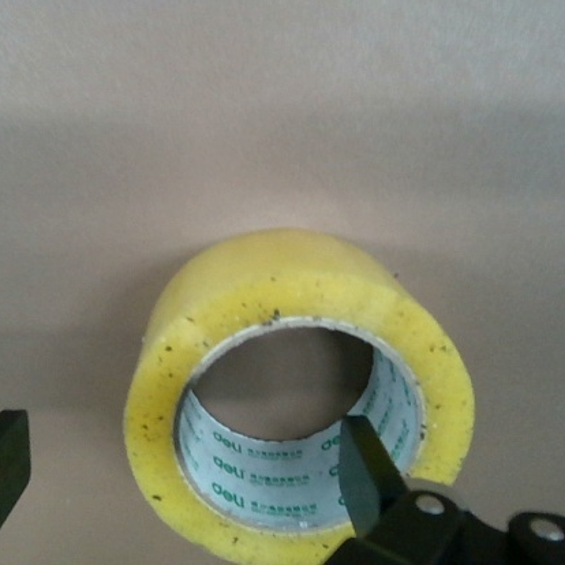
Relative to the gripper, how far over to the left or right is the tape at (296, 388) in inches? Answer in JSON. Use signs: + is right. Answer: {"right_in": 1.6}
how much further does the gripper need to advance to be level with the tape at (296, 388)
Give it in inches. Answer in JSON. Answer: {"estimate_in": 1.8}
